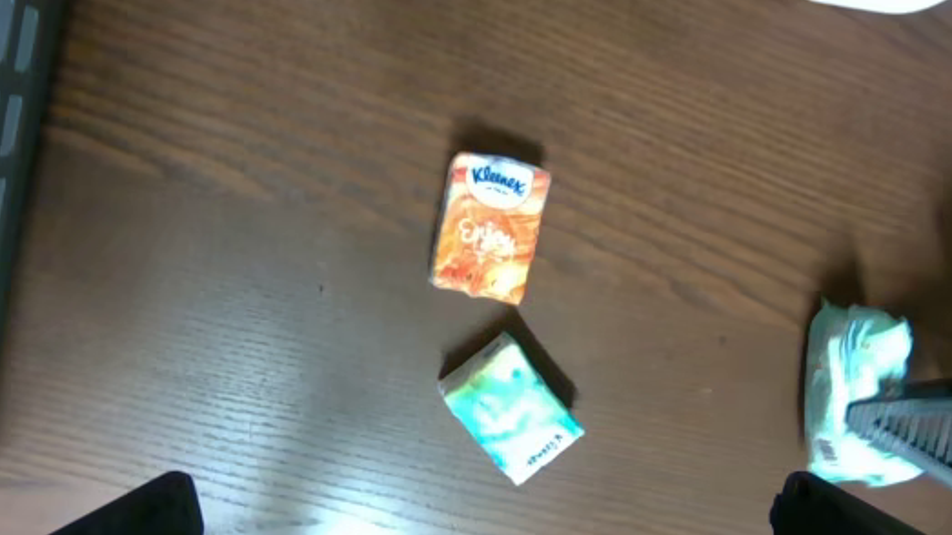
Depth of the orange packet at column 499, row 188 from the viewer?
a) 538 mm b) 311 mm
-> b)
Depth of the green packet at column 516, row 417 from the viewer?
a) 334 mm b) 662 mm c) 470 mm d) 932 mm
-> a)
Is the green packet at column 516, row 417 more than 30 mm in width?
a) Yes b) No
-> a)
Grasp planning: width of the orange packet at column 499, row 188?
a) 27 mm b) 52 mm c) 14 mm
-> b)
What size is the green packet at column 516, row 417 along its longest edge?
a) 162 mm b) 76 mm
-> b)
